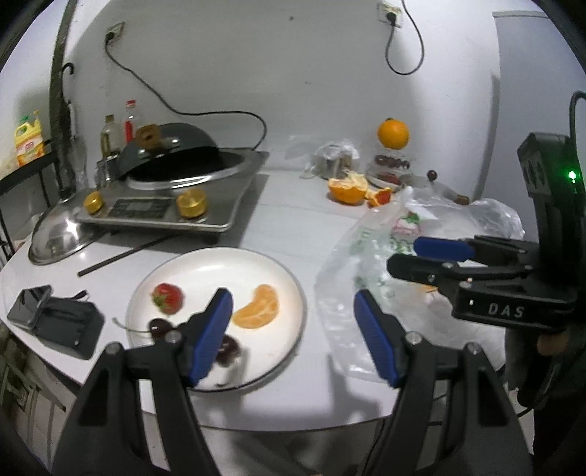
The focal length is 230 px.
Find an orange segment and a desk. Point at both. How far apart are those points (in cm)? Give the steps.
Orange segment: pixel (258, 308), depth ≈ 20.7 cm
Desk: pixel (278, 227), depth ≈ 39.9 cm
Gap in the image plane ≈ 8.5 cm
Depth gap = 39.9 − 20.7 = 19.2 cm
Total distance = √(gap in the image plane² + depth gap²) = √(8.5² + 19.2²) = 21.0 cm
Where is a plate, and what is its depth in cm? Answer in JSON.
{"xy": [220, 264], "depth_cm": 27.1}
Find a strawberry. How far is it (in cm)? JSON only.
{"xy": [167, 298], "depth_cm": 20.0}
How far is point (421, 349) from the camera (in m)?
0.064
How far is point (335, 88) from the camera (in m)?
0.586
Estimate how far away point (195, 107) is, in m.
0.588
